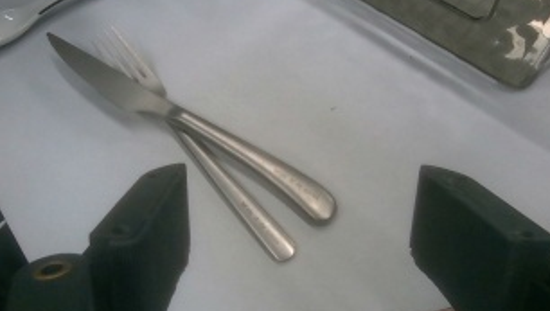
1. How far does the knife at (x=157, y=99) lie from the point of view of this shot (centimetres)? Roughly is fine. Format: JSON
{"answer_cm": 24}
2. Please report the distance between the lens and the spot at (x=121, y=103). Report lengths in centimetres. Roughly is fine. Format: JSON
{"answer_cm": 24}
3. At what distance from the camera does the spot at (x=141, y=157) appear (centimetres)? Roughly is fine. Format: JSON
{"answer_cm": 23}
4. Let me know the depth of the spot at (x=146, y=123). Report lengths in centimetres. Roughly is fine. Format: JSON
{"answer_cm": 25}
